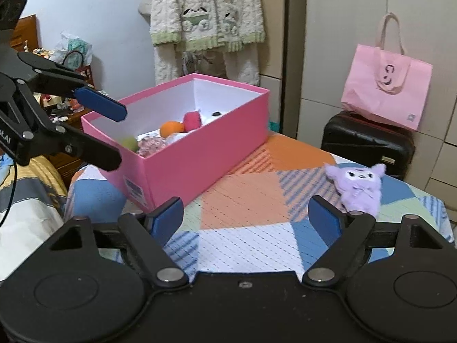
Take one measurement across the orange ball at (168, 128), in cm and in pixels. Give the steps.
Real size ≈ 4.9 cm
Endpoints: (159, 132), (183, 124)
Size in the image = √((183 - 159)² + (132 - 124)²) = 25 px
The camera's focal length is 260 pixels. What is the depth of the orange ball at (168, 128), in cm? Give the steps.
Distance from the camera = focal length · real size / size in the image = 260 · 4.9 / 25 = 51.0 cm
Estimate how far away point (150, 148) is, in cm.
35.4
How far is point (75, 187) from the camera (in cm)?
38.4
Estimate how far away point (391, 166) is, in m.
0.812
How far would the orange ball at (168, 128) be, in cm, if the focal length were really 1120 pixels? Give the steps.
Distance from the camera = focal length · real size / size in the image = 1120 · 4.9 / 25 = 219.5 cm
